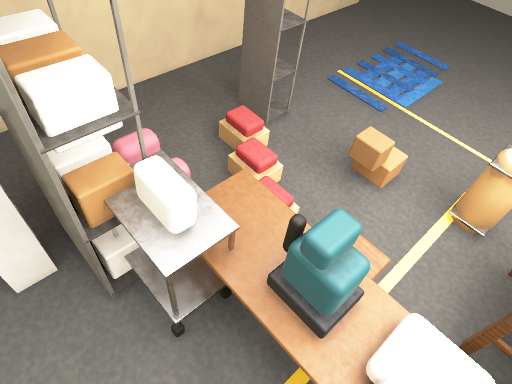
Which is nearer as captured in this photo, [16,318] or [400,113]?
[16,318]

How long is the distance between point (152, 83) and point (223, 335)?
323.2 cm

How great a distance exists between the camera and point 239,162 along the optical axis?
3444 mm

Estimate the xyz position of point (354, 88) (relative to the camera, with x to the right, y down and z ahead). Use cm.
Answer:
(131.3, -138.0, 478.9)

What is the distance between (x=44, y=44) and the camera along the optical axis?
1.729 m

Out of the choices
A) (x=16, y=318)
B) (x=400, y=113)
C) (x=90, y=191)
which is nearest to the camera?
(x=90, y=191)

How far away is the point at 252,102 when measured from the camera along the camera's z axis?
4167 mm

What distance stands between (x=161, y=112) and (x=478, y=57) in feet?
16.704

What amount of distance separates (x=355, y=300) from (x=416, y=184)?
2244mm

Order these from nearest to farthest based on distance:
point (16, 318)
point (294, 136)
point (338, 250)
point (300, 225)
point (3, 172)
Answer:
point (338, 250)
point (300, 225)
point (16, 318)
point (3, 172)
point (294, 136)

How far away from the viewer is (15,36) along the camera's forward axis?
5.830 feet

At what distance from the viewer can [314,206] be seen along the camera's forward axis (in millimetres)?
3466

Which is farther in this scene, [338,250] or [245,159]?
[245,159]

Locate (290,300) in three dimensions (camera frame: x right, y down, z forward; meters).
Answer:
(0.189, 0.595, 1.969)

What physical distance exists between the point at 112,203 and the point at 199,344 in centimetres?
120.1

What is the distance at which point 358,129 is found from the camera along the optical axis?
4292mm

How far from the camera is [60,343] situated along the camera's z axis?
2.473 metres

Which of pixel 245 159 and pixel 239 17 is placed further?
pixel 239 17

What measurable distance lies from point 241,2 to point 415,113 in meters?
2.729

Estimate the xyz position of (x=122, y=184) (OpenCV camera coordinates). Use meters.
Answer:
(-0.789, -0.044, 2.123)

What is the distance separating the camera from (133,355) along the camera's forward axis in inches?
97.13

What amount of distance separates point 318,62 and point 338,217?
4061 millimetres

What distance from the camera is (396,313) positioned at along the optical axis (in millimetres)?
2079
